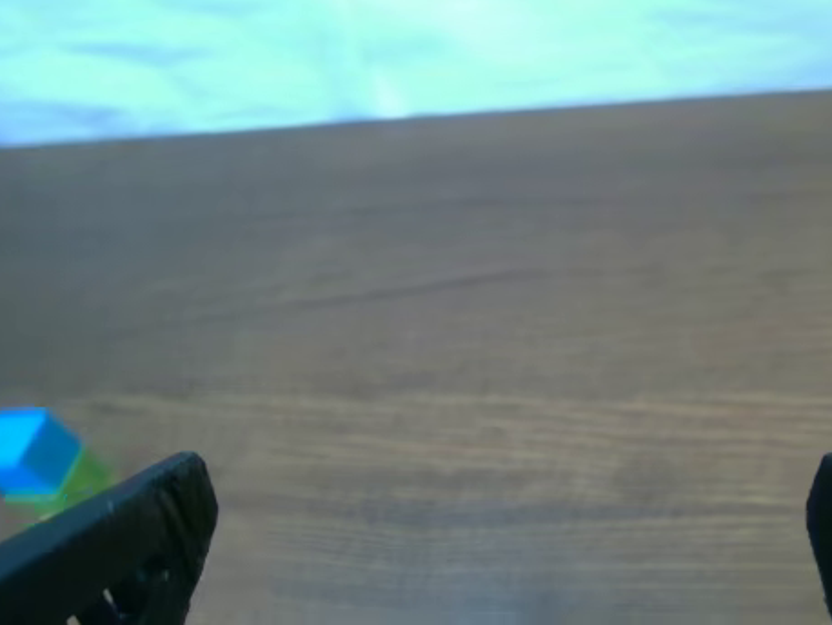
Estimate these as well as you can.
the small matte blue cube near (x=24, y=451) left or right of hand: left
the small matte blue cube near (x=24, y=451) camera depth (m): 0.255
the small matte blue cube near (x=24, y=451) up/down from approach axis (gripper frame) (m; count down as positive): 0.103
